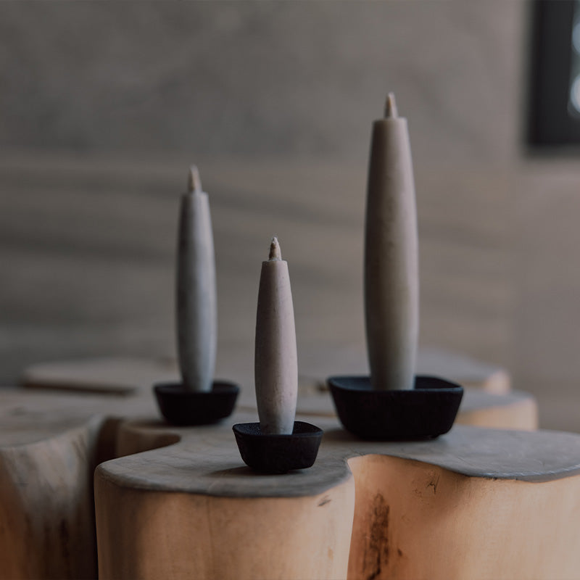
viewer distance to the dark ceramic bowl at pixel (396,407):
0.659 m
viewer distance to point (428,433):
0.670 m
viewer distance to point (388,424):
0.663 m
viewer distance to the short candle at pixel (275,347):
0.587 m
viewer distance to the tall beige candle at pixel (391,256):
0.666 m
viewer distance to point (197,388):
0.722 m
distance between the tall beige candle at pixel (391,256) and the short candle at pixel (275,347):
0.115 m
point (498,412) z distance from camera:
0.794 m
